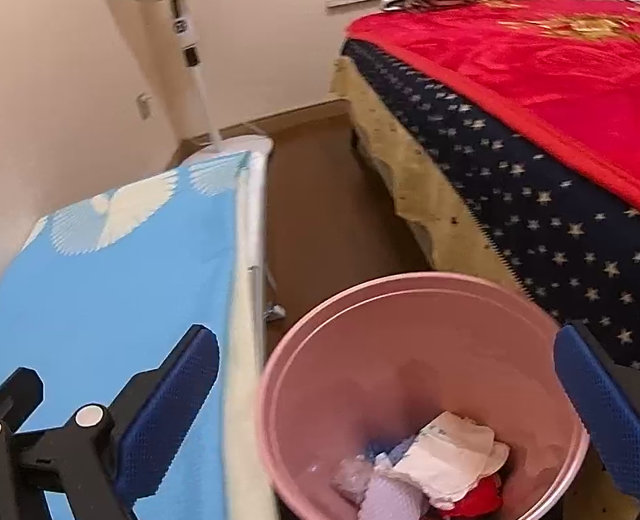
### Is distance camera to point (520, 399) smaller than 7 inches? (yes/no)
No.

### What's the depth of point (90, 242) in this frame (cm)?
I'd say 57.1 centimeters.

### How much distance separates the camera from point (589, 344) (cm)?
It's 8.6 centimeters away.

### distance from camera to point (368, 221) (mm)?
Close to 1095 millimeters.

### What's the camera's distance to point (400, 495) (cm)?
Maybe 36.6 centimeters.

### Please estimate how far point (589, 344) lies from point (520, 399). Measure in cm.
approx 30.0 centimeters

